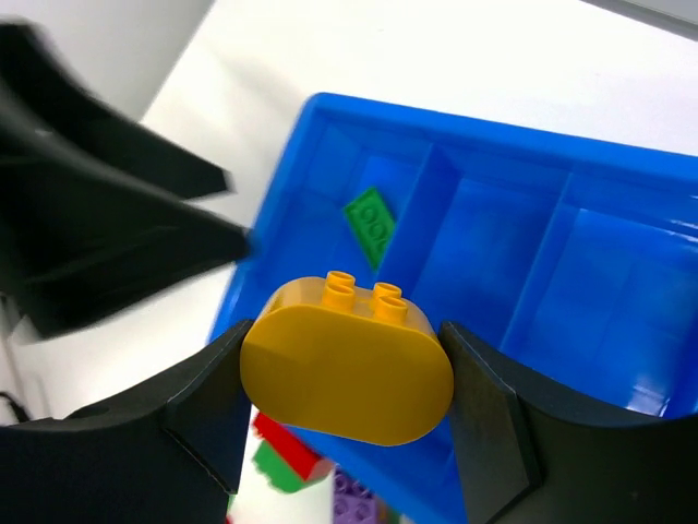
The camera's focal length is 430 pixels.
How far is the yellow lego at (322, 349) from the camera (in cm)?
12.0
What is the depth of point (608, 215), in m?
0.255
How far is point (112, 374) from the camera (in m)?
0.476
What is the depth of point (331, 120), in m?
0.297
